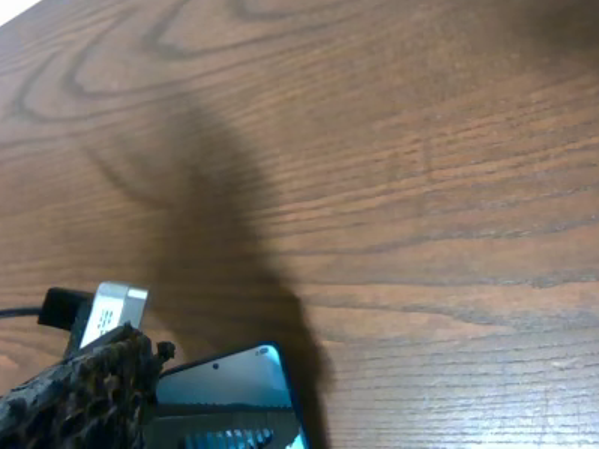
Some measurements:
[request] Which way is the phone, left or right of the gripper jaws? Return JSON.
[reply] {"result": "left"}
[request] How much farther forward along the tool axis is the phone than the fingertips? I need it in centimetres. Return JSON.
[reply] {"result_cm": 11.2}
